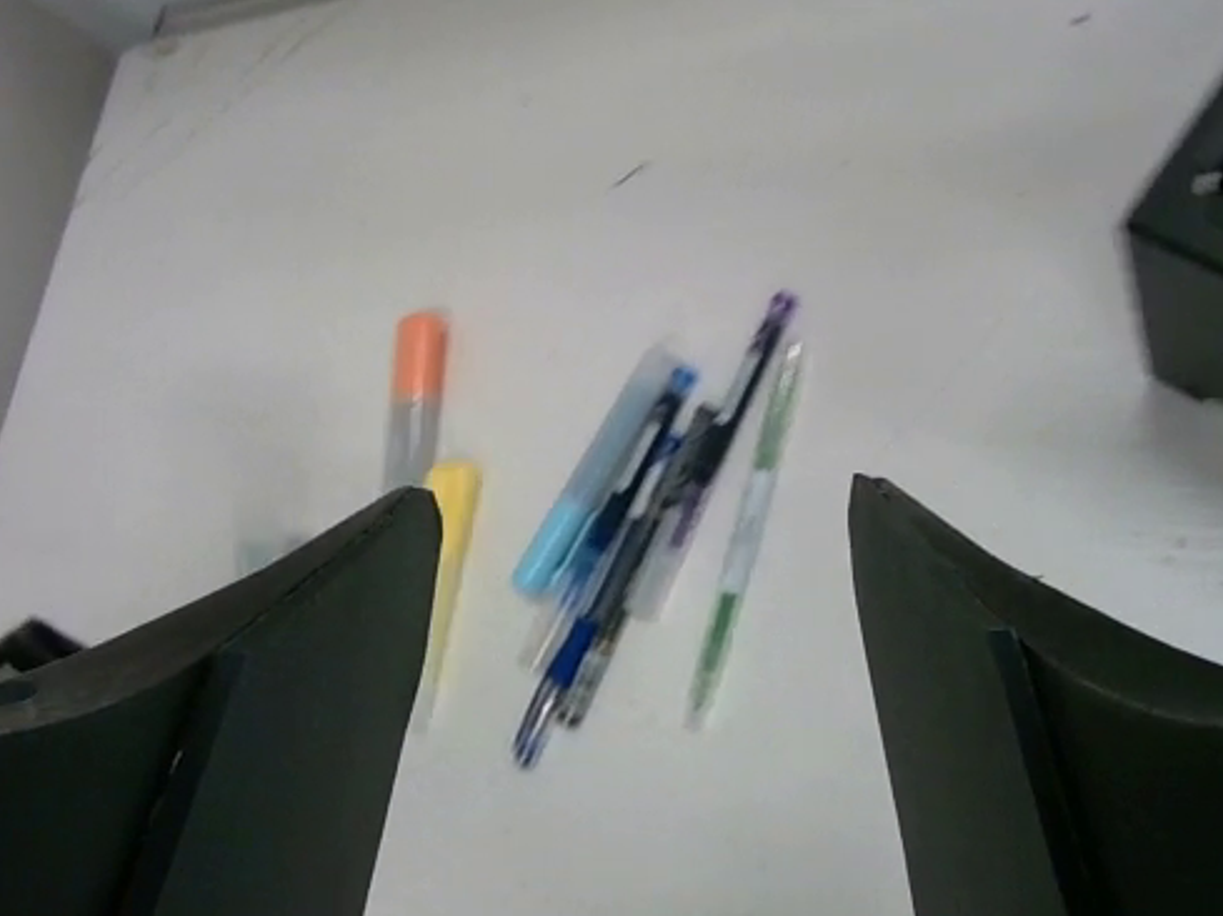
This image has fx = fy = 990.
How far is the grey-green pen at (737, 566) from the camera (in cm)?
38.4
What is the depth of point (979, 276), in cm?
37.3
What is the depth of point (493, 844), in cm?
40.3
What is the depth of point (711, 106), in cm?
45.5
